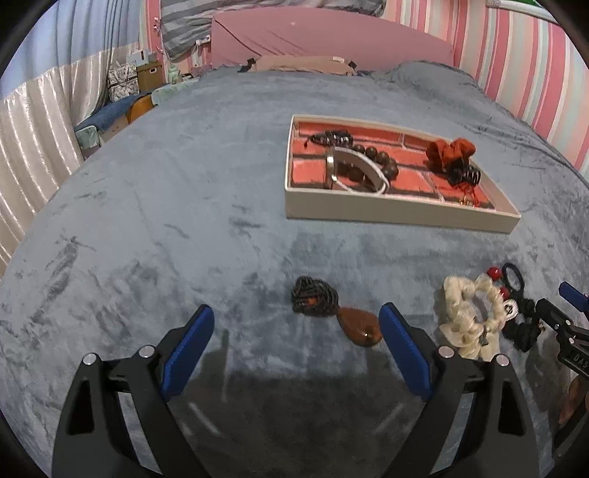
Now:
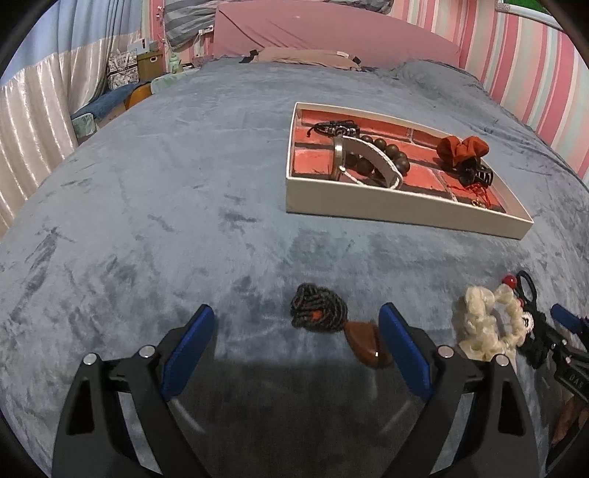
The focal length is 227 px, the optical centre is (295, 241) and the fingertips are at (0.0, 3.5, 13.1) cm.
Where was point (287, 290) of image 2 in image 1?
[288, 283]
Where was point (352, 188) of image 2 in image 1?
[343, 195]
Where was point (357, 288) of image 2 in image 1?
[347, 279]
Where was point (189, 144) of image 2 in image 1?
[195, 158]
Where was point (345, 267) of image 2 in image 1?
[337, 263]
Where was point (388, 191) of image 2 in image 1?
[375, 196]
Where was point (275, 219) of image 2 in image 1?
[277, 225]
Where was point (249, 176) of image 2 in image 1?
[253, 187]
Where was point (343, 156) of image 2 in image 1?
[334, 167]
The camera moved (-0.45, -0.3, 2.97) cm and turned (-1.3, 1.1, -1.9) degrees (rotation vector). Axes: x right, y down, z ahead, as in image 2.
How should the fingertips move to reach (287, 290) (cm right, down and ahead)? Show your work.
Match in image 1: (288, 283)
Lens distortion: small
Corrected for the turn = (288, 283) rotated by (1.3, -1.1, 1.9) degrees = (282, 277)
Shift in y = 277 - 290 = -13 px
Pixels from centre = 277 - 241 = 36 px
Depth = (focal length · move down - pixels from centre · move ahead) / shift = (227 · (-0.3) - 36 · 2.97) / (-13) = (-68.1 - 106.92) / (-13) = -175.02 / (-13) = 13.5 cm
Right of the camera = (x - centre x) · depth / focal length = (287 - 295) · 13.5 / 227 = -0.5 cm
Down from the camera = (y - centre y) · depth / focal length = (290 - 241) · 13.5 / 227 = 2.9 cm
Offset = (right, down, depth) - fingertips = (-0.5, 2.9, 13.5) - (0.0, 3.5, 13.1) = (-0.5, -0.6, 0.4) cm
Between the fingers? maybe
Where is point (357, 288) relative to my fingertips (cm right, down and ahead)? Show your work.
Match in image 1: (347, 279)
Lens distortion: small
Corrected for the turn = (347, 279) rotated by (1.3, -1.1, 1.9) degrees = (341, 275)
Shift in x = 341 - 357 = -16 px
Pixels from centre = 341 - 295 = 46 px
Depth = (focal length · move right - pixels from centre · move ahead) / shift = (227 · (-0.45) - 46 · 2.97) / (-16) = (-102.15 - 136.62) / (-16) = -238.77 / (-16) = 14.9 cm
Right of the camera ≈ 4.2 cm
Down from the camera ≈ 3.2 cm
Offset = (right, down, depth) - fingertips = (4.2, 3.2, 14.9) - (0.0, 3.5, 13.1) = (4.2, -0.3, 1.8) cm
Between the fingers? no
